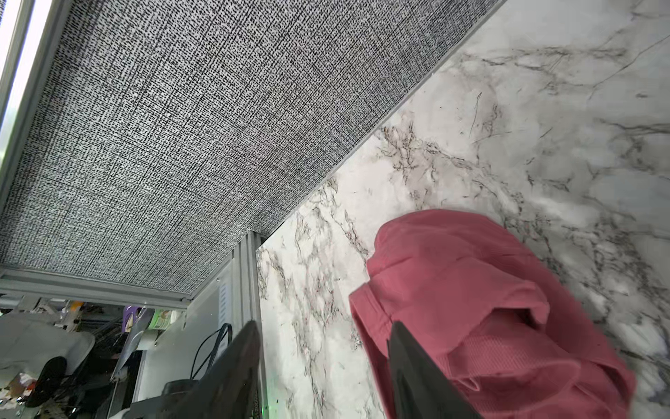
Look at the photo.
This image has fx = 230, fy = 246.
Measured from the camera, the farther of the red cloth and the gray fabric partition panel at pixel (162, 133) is the gray fabric partition panel.
